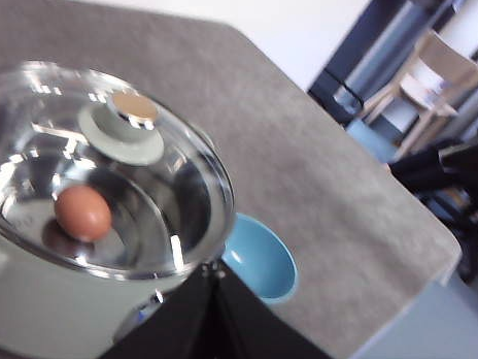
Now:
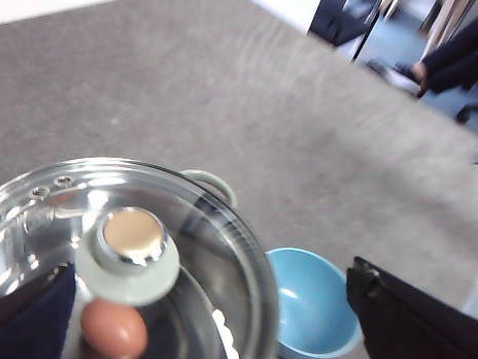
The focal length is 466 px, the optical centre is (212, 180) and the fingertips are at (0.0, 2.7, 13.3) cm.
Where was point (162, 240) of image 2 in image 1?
[155, 121]
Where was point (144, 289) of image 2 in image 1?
[131, 154]
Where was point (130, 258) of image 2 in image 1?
[127, 118]
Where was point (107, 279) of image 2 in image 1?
[103, 137]
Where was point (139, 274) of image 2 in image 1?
[128, 143]
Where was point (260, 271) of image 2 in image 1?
[224, 195]
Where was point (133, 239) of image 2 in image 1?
[133, 110]
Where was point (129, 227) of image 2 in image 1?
[132, 103]
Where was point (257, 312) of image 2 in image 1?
[214, 222]
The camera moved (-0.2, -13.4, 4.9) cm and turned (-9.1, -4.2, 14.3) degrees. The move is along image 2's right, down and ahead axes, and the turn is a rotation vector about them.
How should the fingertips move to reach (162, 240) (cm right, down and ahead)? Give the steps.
Match in image 1: (155, 121)
Lens distortion: small
Corrected for the turn = (155, 121) rotated by (9.1, 4.2, -14.3) degrees = (165, 57)
Shift in y = 57 - 240 = -183 px
Pixels from centre = 57 - 180 = -123 px
Depth = (focal length * move down - pixels from centre * move ahead) / shift = (466 * (-13.4) - (-123) * 4.9) / (-183) = (-6244.4 - (-602.7)) / (-183) = -5641.7 / (-183) = 30.8 cm
Right of the camera = (x - centre x) * depth / focal length = (162 - 212) * 30.8 / 466 = -3.3 cm
Down from the camera = (y - centre y) * depth / focal length = (240 - 180) * 30.8 / 466 = 4.0 cm
From the fingertips = (right, down, depth) - fingertips = (-3.3, 4.0, 30.8) - (0.0, 2.7, 13.3) = (-3.3, 1.3, 17.5) cm
Would closing now pinch that exact spot? no
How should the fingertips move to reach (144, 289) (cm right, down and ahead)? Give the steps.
Match in image 1: (131, 154)
Lens distortion: small
Corrected for the turn = (131, 154) rotated by (9.1, 4.2, -14.3) degrees = (151, 97)
Shift in y = 97 - 289 = -192 px
Pixels from centre = 97 - 180 = -83 px
Depth = (focal length * move down - pixels from centre * move ahead) / shift = (466 * (-13.4) - (-83) * 4.9) / (-192) = (-6244.4 - (-406.7)) / (-192) = -5837.7 / (-192) = 30.4 cm
Right of the camera = (x - centre x) * depth / focal length = (144 - 212) * 30.4 / 466 = -4.4 cm
Down from the camera = (y - centre y) * depth / focal length = (289 - 180) * 30.4 / 466 = 7.1 cm
From the fingertips = (right, down, depth) - fingertips = (-4.4, 7.1, 30.4) - (0.0, 2.7, 13.3) = (-4.4, 4.4, 17.1) cm
Would closing now pinch that exact spot? no
